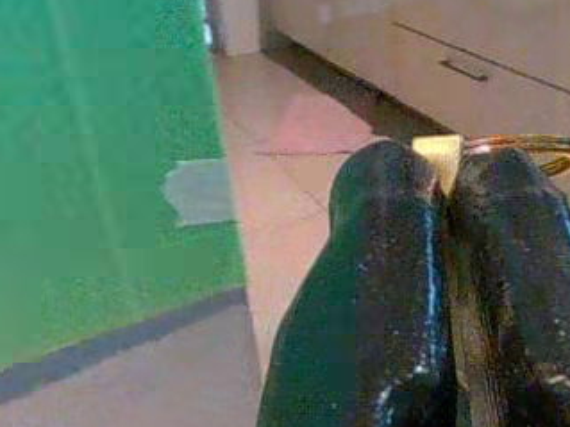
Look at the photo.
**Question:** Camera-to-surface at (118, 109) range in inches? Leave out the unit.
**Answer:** 16

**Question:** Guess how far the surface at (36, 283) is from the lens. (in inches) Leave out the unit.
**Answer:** 17

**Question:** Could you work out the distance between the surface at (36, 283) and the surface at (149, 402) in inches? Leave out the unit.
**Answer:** 5

